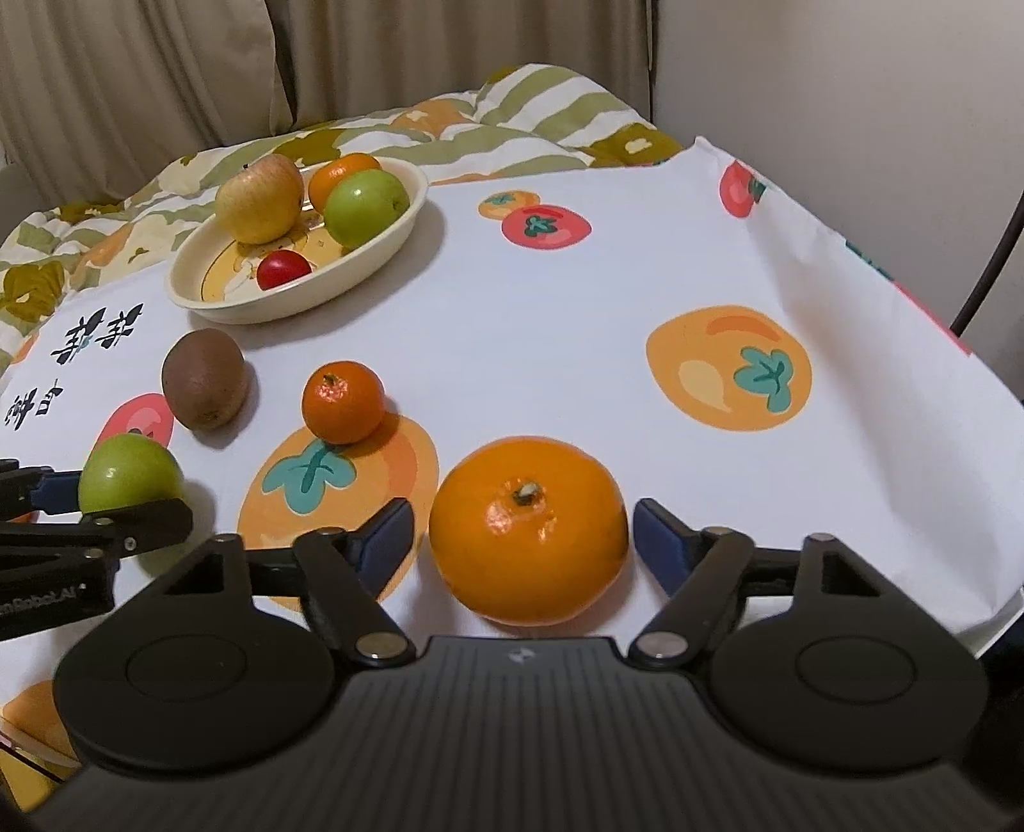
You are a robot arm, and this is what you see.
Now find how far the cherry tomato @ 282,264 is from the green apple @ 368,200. Estimated: 6.4 centimeters.
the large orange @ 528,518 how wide Something like 5.2 centimeters.
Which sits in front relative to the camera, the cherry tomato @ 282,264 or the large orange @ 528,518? Closer: the large orange
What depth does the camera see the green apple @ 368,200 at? I'd estimate 26.0 centimeters.
